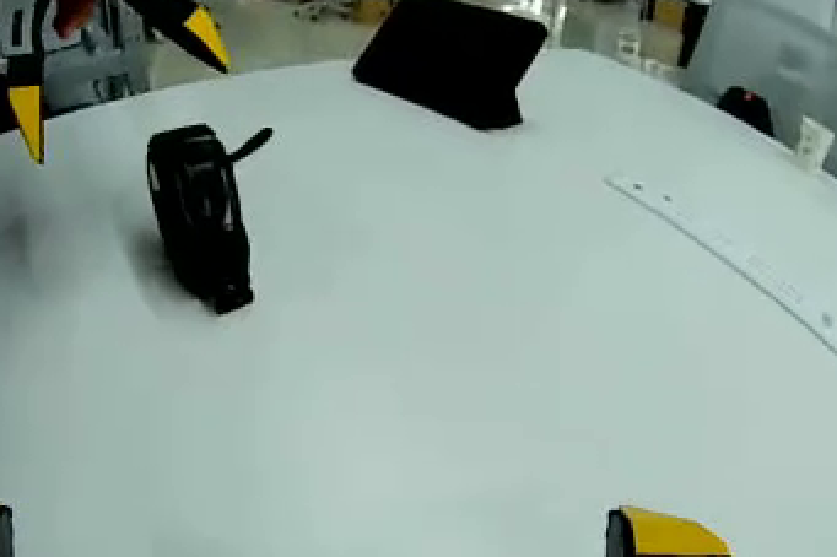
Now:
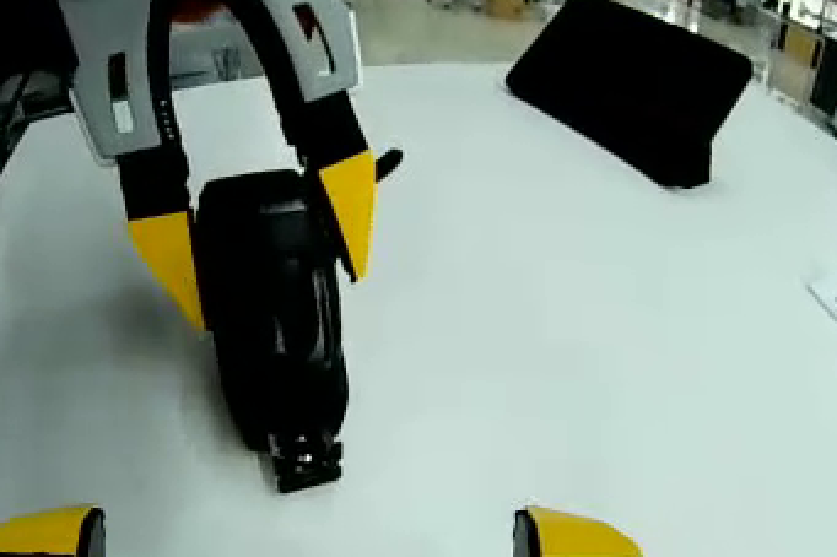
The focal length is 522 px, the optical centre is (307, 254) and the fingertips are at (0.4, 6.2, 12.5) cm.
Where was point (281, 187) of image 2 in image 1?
[196, 131]
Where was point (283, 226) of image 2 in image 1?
[200, 147]
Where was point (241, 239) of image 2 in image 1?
[184, 155]
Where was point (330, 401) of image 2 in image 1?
[246, 248]
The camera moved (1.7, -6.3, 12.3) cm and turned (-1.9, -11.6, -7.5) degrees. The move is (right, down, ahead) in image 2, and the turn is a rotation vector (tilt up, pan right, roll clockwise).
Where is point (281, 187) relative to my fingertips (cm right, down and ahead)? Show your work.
In image 1: (196, 131)
Lens distortion: too large to triangulate
Estimated depth: about 17.6 cm
Right of the camera = (x - centre x) * depth / focal length = (281 - 307) * 17.6 / 522 = -0.9 cm
Down from the camera = (y - centre y) * depth / focal length = (187 - 254) * 17.6 / 522 = -2.3 cm
Offset = (right, down, depth) - fingertips = (-0.9, -2.3, 17.6) - (0.4, 6.2, 12.5) = (-1.3, -8.5, 5.1) cm
Would closing now pinch that exact spot? no
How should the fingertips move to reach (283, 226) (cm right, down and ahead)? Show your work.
In image 1: (200, 147)
Lens distortion: small
With the camera's turn undone = (200, 147) rotated by (1.9, 11.6, 7.5) degrees = (322, 125)
Disparity in y = 125 - 226 = -101 px
Pixels from centre = 125 - 254 = -129 px
Depth = (focal length * move down - pixels from centre * move ahead) / disparity = (522 * (-6.3) - (-129) * 12.3) / (-101) = (-3288.6 - (-1586.7)) / (-101) = -1701.9 / (-101) = 16.9 cm
Right of the camera = (x - centre x) * depth / focal length = (283 - 307) * 16.9 / 522 = -0.8 cm
Down from the camera = (y - centre y) * depth / focal length = (226 - 254) * 16.9 / 522 = -0.9 cm
Offset = (right, down, depth) - fingertips = (-0.8, -0.9, 16.9) - (0.4, 6.2, 12.5) = (-1.2, -7.1, 4.4) cm
Would closing now pinch that exact spot? no
